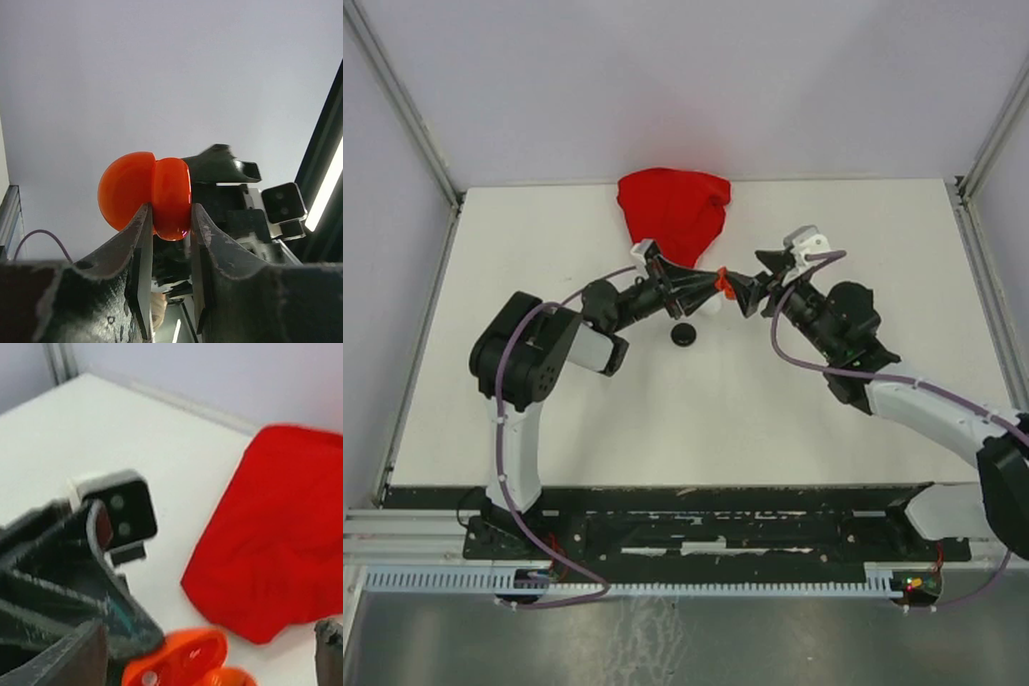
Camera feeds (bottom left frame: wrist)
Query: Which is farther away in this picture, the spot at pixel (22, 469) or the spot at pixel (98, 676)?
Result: That's the spot at pixel (22, 469).
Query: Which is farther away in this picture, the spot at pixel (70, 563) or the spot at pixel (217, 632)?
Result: That's the spot at pixel (70, 563).
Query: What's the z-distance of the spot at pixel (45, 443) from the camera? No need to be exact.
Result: Maybe 28 inches.
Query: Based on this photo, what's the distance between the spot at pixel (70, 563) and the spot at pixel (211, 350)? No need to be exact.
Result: Around 19 inches.
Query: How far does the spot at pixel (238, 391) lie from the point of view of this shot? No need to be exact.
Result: That's 27 inches.
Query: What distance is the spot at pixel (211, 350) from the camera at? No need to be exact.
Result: Looks like 27 inches.
